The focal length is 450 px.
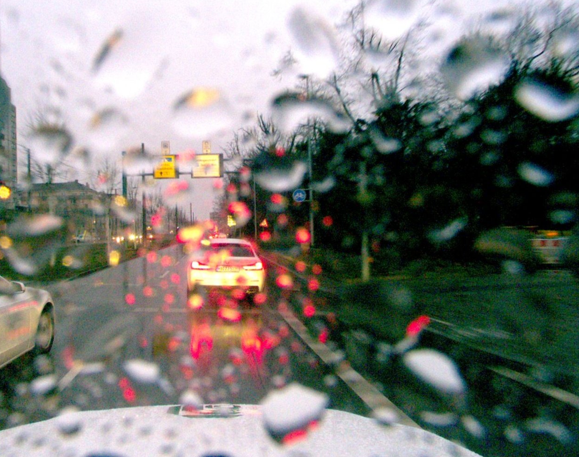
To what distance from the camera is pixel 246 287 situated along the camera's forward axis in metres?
9.78

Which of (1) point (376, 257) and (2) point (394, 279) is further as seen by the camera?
(1) point (376, 257)

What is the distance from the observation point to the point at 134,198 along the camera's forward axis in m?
31.2

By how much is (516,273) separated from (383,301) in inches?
404

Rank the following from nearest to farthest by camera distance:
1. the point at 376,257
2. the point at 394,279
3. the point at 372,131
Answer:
the point at 394,279 → the point at 376,257 → the point at 372,131

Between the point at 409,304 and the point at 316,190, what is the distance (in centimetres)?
1447

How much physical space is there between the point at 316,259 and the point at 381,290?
5514 mm

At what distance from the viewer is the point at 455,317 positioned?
30.7 ft

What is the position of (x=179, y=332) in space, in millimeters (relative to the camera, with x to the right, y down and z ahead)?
(-2336, 2177, 9275)

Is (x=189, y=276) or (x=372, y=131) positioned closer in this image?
(x=189, y=276)

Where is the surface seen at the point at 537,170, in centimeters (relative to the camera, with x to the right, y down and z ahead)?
(2107, -496, 4495)

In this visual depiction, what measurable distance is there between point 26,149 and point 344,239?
13.4m

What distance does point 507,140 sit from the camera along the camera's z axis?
4080 cm

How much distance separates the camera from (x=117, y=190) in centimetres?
2634

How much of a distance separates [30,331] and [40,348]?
10.1 inches

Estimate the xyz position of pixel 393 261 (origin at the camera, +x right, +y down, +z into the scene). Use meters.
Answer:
(3.61, 1.21, 17.55)

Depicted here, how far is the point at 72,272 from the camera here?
53.7 feet

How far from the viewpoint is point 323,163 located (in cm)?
2286

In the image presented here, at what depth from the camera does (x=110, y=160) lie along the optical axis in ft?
99.6

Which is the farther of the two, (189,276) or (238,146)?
(238,146)

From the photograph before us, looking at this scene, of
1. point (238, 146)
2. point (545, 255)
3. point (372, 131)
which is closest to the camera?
point (545, 255)

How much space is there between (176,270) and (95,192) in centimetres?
1941

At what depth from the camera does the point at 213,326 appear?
9477mm
